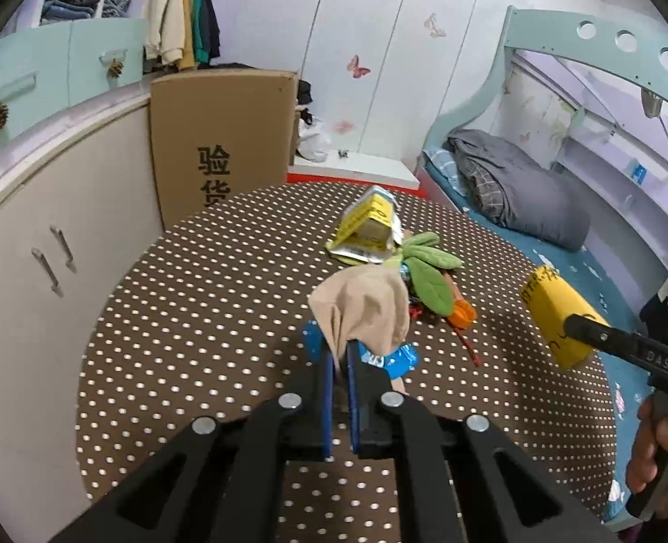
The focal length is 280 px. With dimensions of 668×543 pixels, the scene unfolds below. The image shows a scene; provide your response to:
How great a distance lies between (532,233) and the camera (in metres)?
1.10

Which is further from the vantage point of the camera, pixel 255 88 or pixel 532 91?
pixel 532 91

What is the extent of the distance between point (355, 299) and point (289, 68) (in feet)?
4.74

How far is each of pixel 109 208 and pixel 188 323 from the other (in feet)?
2.03

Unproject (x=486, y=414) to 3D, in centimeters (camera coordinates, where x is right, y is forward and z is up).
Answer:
(11.9, 17.0, -11.1)

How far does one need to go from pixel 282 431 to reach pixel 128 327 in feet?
0.58

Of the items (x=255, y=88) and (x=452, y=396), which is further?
(x=255, y=88)

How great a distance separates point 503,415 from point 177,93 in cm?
93.2

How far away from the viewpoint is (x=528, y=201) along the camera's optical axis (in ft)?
3.27

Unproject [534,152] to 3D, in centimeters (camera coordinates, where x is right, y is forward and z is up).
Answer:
(143.9, 146.3, 86.6)

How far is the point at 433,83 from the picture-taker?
1.20 m

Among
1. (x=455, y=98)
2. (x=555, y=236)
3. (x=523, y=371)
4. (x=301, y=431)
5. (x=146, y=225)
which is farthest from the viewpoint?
(x=455, y=98)

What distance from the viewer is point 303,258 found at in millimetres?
261

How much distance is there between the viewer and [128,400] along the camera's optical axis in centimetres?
12.9

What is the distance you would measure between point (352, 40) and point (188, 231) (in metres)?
1.38

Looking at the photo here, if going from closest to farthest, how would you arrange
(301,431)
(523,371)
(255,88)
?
(301,431)
(523,371)
(255,88)

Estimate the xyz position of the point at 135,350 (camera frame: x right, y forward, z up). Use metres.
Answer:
(-0.144, 0.156, -0.057)

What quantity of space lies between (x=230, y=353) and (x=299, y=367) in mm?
49

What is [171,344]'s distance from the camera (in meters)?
0.17

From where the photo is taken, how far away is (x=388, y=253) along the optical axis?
9.99 inches

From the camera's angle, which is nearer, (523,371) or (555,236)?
(523,371)

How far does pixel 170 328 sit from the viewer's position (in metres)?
0.18

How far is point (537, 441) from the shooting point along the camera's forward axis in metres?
0.15
